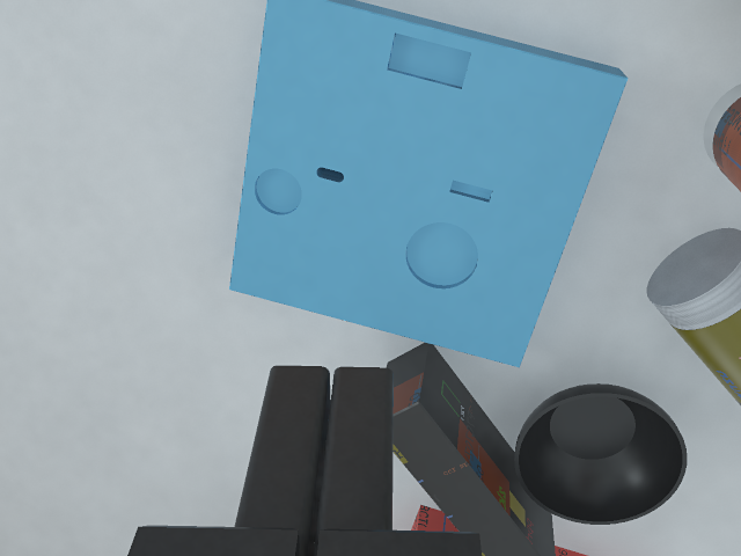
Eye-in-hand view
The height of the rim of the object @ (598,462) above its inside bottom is 2.8 cm.
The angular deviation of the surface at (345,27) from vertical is 90°.
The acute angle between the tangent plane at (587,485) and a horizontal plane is 52°.
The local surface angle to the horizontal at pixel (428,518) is 90°.
